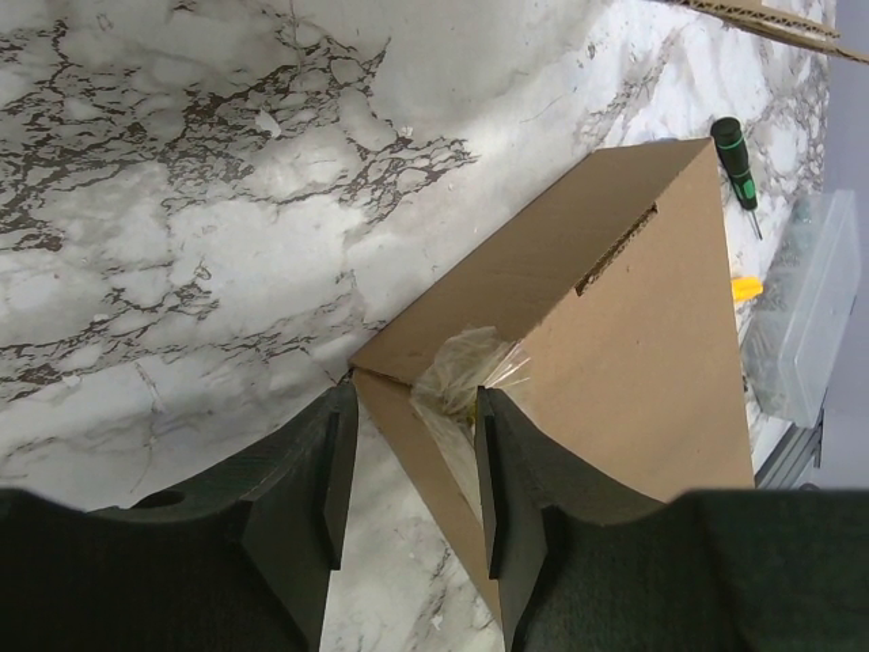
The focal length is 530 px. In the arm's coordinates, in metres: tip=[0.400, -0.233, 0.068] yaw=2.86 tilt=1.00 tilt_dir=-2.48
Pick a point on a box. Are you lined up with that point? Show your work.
Box: at (604, 277)
Going straight down, the gripper lands at: (320, 372)
Error right in the image ≈ 0.078 m
Error up in the image ≈ 0.032 m
Image right, in the arm's axes = (cos(yaw), sin(yaw)) = (cos(2.86), sin(2.86)) = (-0.961, 0.278)
Image up, in the arm's axes = (-sin(yaw), cos(yaw)) = (-0.278, -0.961)
Move = error right * image right + error up * image up = 0.078 * (-0.961, 0.278) + 0.032 * (-0.278, -0.961) = (-0.084, -0.009) m
Target = tip + move = (0.400, -0.233) + (-0.084, -0.009) = (0.316, -0.242) m
Distance to move = sqrt((-0.084)^2 + (-0.009)^2) = 0.084 m
Lined up (within 0.02 m)? 0.084 >= 0.02, so no
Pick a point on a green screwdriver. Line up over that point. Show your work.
Green screwdriver: at (728, 136)
Going straight down, the gripper lands at: (320, 372)
Error right in the image ≈ 0.316 m
Error up in the image ≈ 0.127 m
Image right, in the arm's axes = (cos(yaw), sin(yaw)) = (cos(2.86), sin(2.86)) = (-0.961, 0.278)
Image up, in the arm's axes = (-sin(yaw), cos(yaw)) = (-0.278, -0.961)
Move = error right * image right + error up * image up = 0.316 * (-0.961, 0.278) + 0.127 * (-0.278, -0.961) = (-0.339, -0.034) m
Target = tip + move = (0.400, -0.233) + (-0.339, -0.034) = (0.061, -0.267) m
Distance to move = sqrt((-0.339)^2 + (-0.034)^2) = 0.341 m
Lined up before the move (within 0.02 m)? 0.341 >= 0.02, so no
